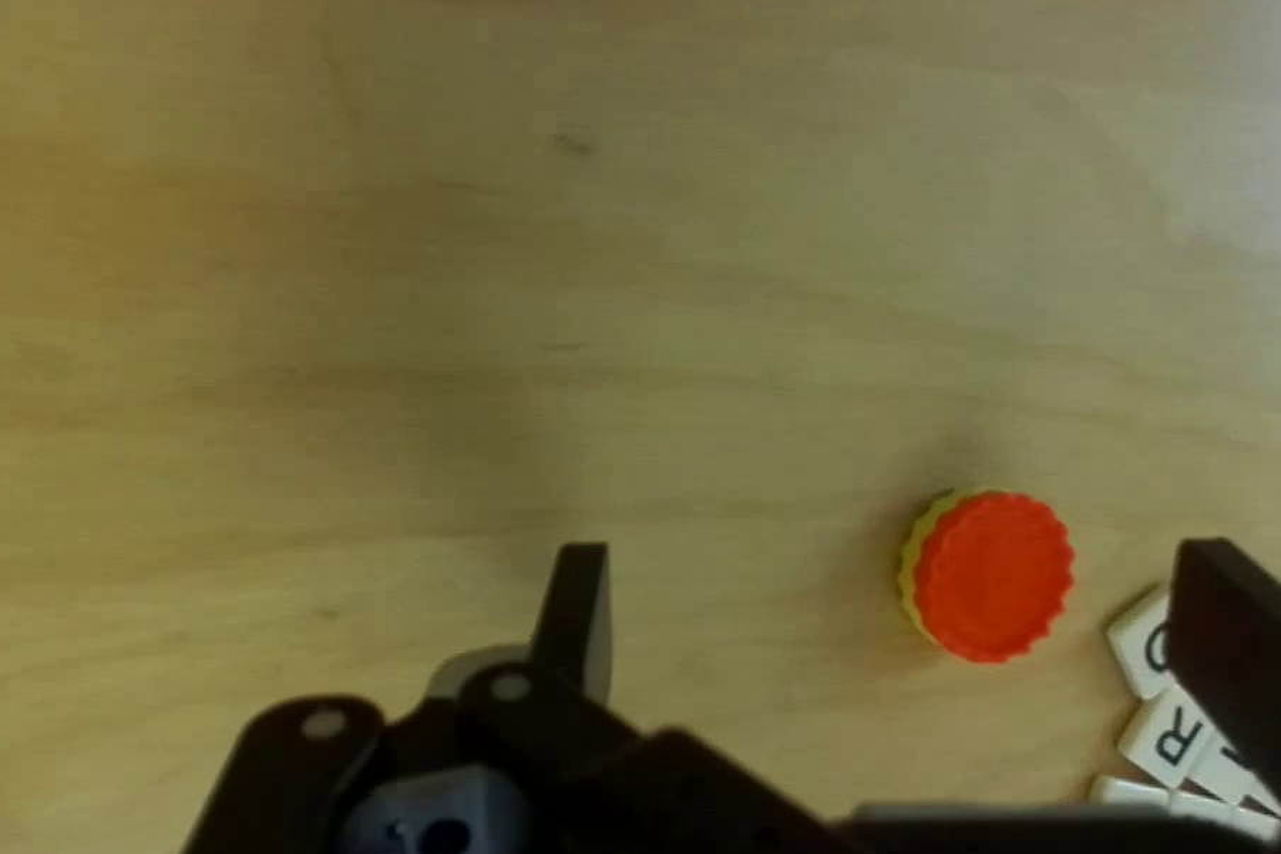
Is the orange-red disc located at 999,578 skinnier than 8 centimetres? Yep.
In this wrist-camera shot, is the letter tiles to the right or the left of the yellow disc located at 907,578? Right.
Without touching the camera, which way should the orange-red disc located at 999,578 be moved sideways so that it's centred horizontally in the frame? Left.
